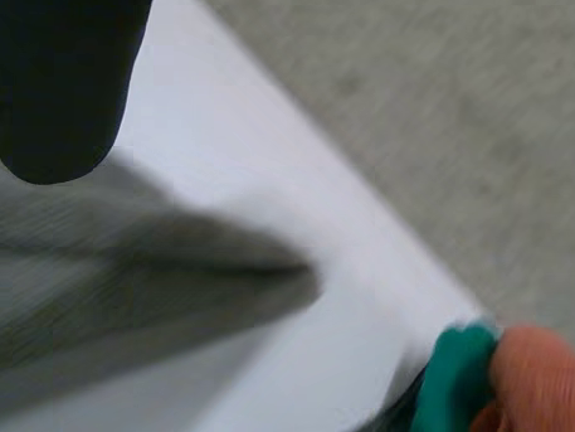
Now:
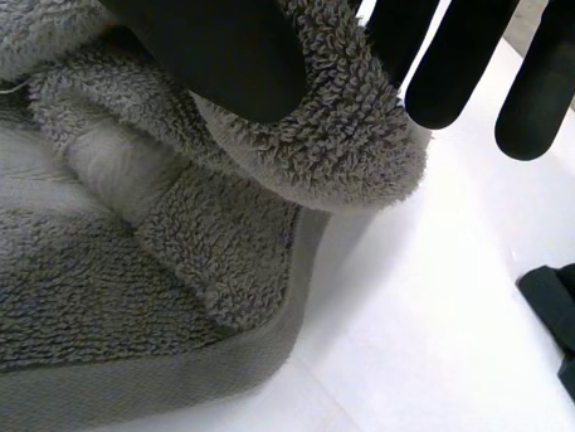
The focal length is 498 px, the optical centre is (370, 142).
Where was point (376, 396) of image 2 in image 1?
out of view
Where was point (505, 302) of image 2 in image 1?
out of view
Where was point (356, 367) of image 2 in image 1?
out of view
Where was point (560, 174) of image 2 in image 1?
[360, 305]
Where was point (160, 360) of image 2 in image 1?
out of view
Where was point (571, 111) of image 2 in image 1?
[394, 218]
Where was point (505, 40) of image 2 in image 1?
[327, 143]
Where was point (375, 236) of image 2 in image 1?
out of view
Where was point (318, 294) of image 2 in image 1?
out of view
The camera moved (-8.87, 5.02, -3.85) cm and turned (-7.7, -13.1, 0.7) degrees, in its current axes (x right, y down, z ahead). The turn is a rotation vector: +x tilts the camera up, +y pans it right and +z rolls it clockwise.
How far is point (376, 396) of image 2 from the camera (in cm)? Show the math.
Same point in image 1: out of view, so can't triangulate
Depth by eye ≈ 20.4 cm
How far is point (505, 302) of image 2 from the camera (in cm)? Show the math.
Same point in image 1: out of view, so can't triangulate
Depth by eye ≈ 29.4 cm
